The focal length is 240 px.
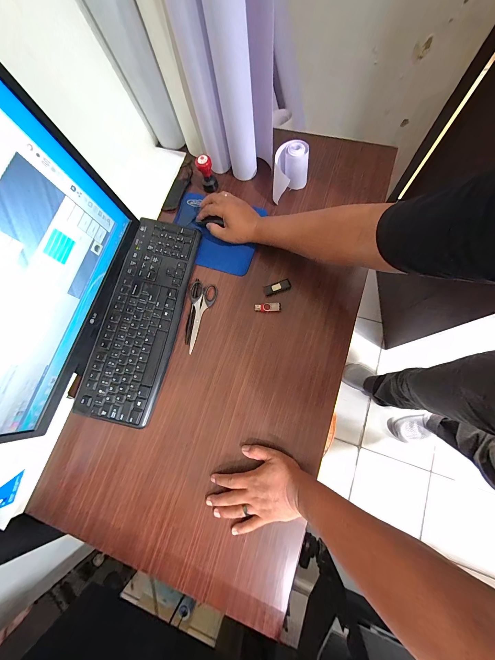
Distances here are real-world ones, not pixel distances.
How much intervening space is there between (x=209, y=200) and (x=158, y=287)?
22.1 centimetres

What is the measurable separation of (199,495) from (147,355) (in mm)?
283

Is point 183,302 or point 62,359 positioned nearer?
point 62,359

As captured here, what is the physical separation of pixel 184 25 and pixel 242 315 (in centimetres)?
46.6

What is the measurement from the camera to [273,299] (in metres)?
0.511

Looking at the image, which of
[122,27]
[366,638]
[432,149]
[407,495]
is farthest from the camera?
[407,495]

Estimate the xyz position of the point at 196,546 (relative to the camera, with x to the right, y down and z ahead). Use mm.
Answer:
(-91, 383, 428)

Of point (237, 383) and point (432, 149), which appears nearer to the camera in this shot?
point (237, 383)

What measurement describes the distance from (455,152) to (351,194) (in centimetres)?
54.2

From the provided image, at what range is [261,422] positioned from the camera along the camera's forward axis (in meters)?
0.464

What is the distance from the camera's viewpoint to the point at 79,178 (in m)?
0.371

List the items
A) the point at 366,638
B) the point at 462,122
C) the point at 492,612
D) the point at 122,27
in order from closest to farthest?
1. the point at 492,612
2. the point at 366,638
3. the point at 122,27
4. the point at 462,122

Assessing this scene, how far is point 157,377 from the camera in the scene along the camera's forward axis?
19.45 inches

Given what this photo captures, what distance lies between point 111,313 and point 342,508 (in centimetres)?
53.2

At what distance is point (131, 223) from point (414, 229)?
19.07 inches

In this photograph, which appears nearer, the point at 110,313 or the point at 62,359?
the point at 62,359

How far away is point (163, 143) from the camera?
627mm

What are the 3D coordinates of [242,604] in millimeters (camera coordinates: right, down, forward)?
(-8, 462, 408)

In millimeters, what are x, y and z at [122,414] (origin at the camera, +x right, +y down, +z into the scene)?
(-243, 165, 469)

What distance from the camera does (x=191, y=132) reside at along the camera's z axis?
0.566 metres

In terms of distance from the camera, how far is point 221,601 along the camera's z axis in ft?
1.324

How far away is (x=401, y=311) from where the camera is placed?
1.074m

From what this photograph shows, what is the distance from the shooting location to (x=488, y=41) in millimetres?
572
